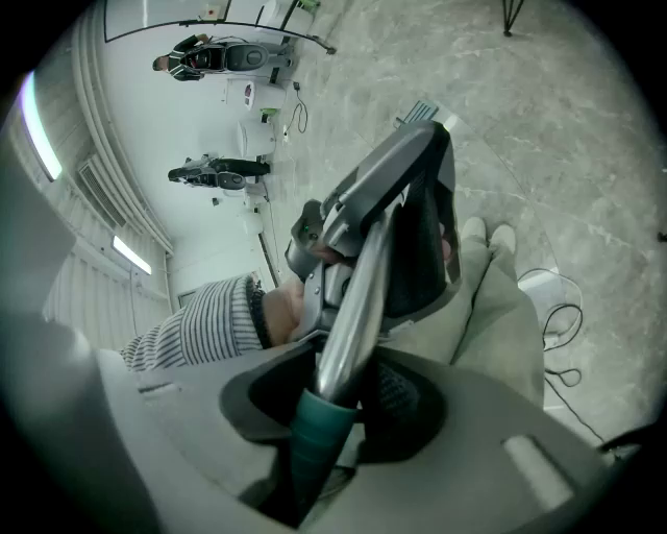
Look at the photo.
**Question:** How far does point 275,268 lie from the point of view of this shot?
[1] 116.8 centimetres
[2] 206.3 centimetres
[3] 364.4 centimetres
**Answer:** 3

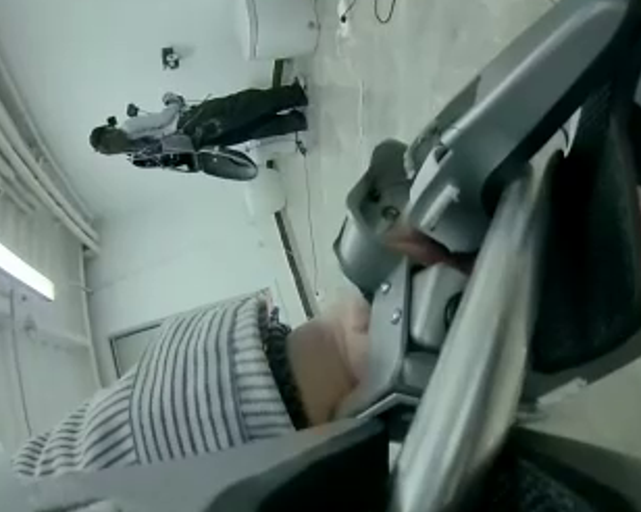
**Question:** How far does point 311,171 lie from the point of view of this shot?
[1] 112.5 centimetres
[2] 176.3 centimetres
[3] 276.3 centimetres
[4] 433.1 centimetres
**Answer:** 3

